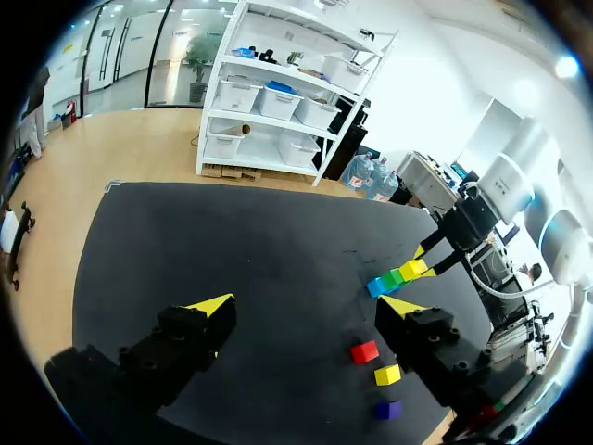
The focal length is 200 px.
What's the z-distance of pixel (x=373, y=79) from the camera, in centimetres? 114.9 cm
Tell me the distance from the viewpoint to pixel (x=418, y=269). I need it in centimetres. 32.9 cm
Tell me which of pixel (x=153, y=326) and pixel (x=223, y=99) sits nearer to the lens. Pixel (x=153, y=326)
